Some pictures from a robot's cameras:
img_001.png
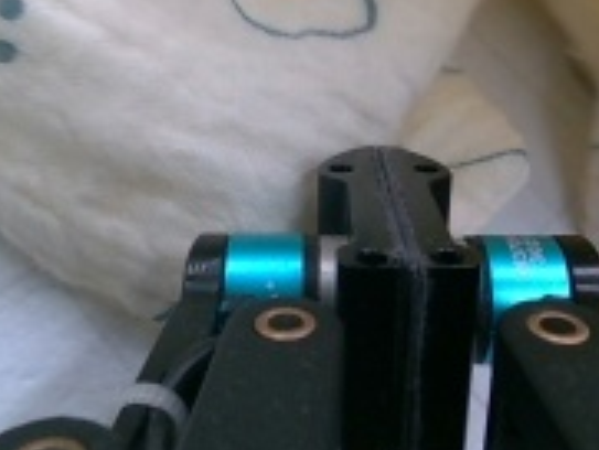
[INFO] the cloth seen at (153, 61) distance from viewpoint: 0.088 m
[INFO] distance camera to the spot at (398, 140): 0.117 m
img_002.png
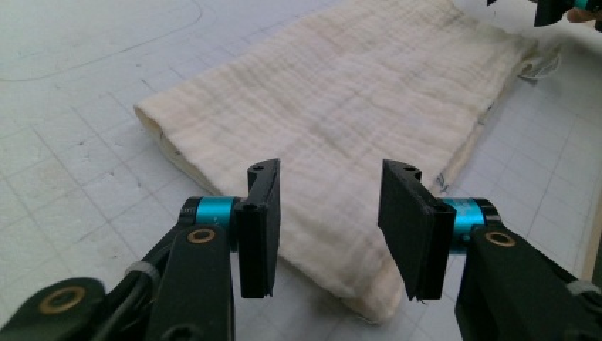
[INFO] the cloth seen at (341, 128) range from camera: 0.182 m
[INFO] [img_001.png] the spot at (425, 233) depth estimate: 0.081 m
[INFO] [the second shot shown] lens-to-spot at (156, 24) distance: 0.216 m
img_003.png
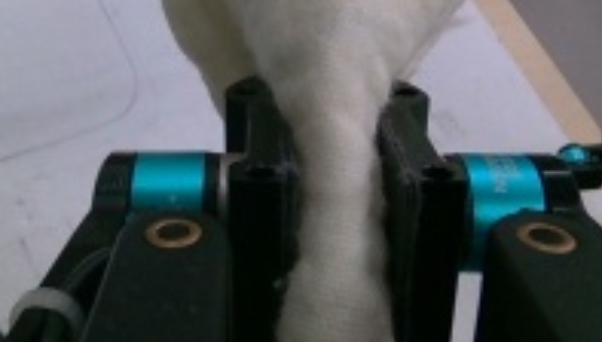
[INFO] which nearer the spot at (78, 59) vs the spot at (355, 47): the spot at (355, 47)
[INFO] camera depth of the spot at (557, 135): 0.519 m
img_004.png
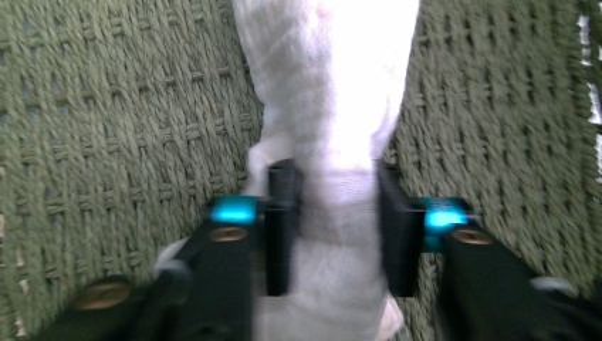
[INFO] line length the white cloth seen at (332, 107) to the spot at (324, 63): 0.013 m
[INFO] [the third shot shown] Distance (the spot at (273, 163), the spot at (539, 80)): 0.510 m
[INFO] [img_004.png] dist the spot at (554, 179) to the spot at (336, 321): 0.118 m
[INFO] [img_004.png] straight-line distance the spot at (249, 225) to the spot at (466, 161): 0.103 m
